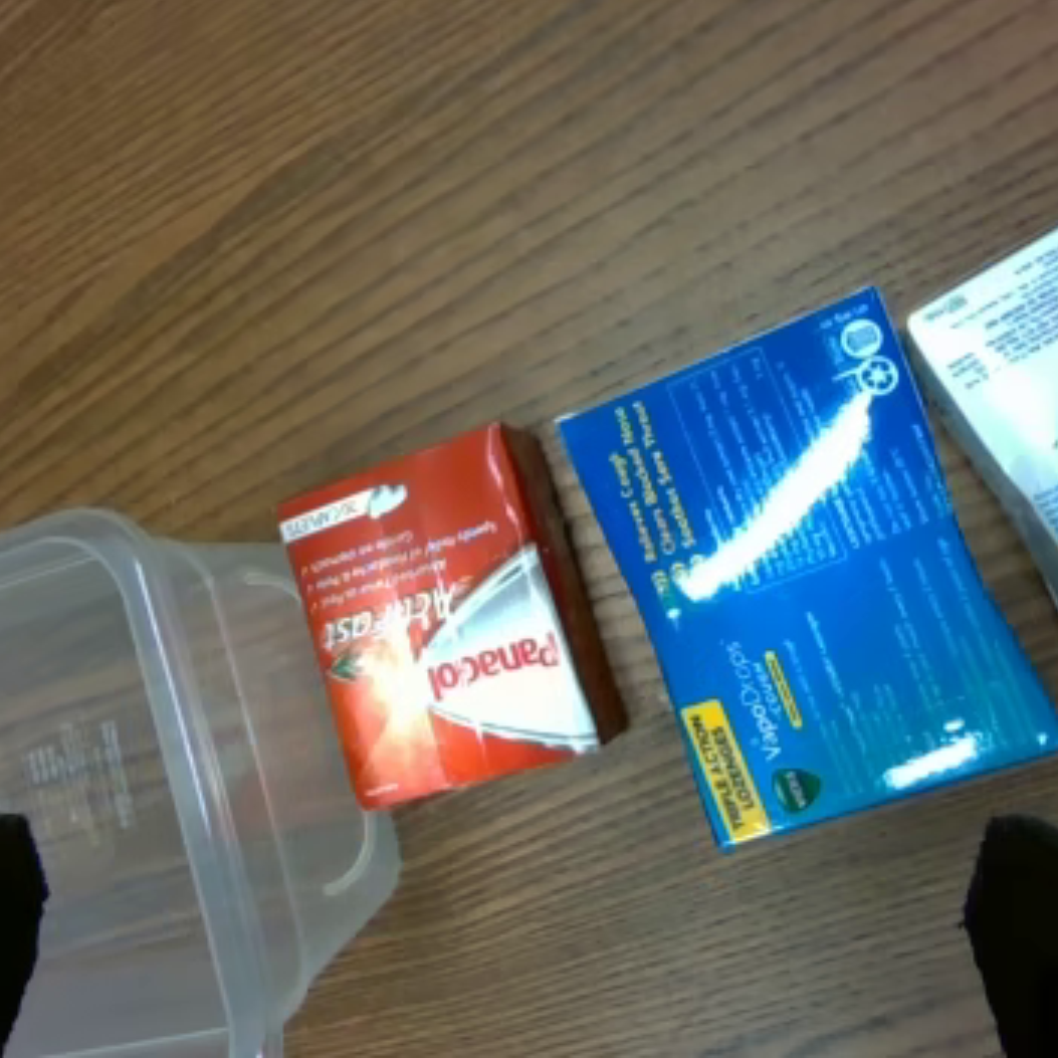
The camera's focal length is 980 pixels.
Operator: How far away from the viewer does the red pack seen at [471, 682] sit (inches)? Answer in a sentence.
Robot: The red pack seen at [471, 682] sits about 10.0in away.
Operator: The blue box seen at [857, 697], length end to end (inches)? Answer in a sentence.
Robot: It's 4.3in long.
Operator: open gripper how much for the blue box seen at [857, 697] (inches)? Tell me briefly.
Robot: roughly 2.8in
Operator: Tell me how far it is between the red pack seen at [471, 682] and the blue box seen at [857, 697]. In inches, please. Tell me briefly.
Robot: Approximately 3.7in.
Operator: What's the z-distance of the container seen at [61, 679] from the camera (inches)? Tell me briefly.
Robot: Approximately 13.0in.
